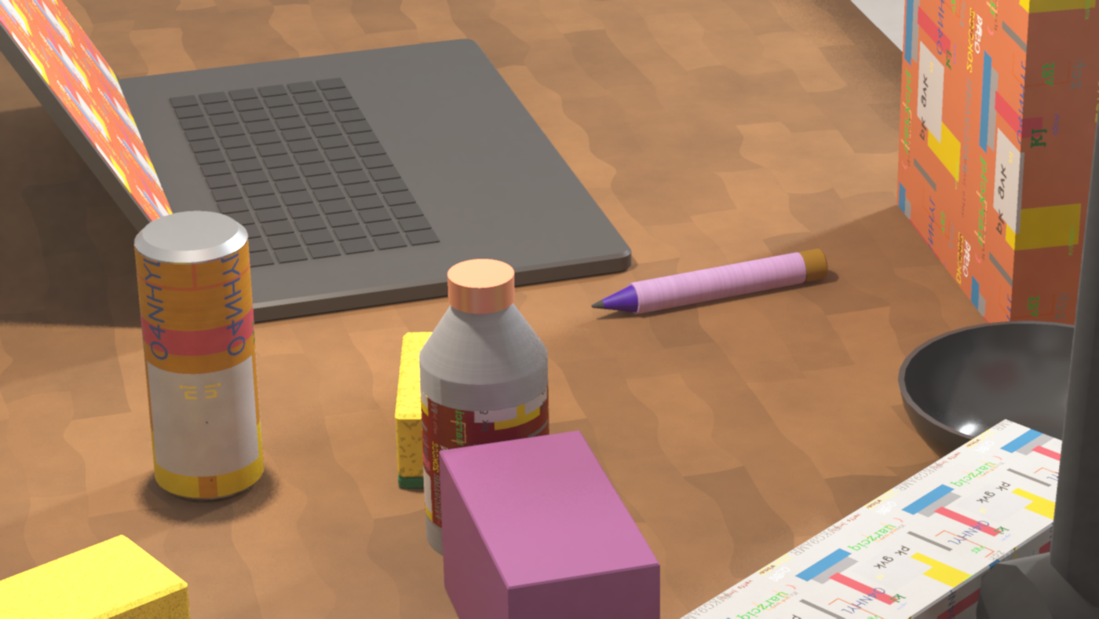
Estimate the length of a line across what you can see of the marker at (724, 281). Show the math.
True size ≈ 13.7 cm
Opposite edges: (592, 306), (826, 262)
Size in the image = sqrt((826 - 592)^2 + (306 - 262)^2) = 238 px
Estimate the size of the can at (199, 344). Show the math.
True size ≈ 14.1 cm
Opposite edges: (188, 211), (212, 501)
Size in the image = sqrt((212 - 188)^2 + (501 - 211)^2) = 291 px
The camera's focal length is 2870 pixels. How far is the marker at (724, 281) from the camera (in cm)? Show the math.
Depth = focal length * true size / size in the image = 2870 * 13.7 / 238 = 165.2 cm
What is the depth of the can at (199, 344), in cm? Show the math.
Depth = focal length * true size / size in the image = 2870 * 14.1 / 291 = 139.1 cm
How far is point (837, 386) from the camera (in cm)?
148.5
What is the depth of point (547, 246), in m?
1.616
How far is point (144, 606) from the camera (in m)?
1.239
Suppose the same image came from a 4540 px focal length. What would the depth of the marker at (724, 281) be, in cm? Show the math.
Depth = focal length * true size / size in the image = 4540 * 13.7 / 238 = 261.3 cm
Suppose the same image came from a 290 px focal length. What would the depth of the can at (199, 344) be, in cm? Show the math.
Depth = focal length * true size / size in the image = 290 * 14.1 / 291 = 14.1 cm
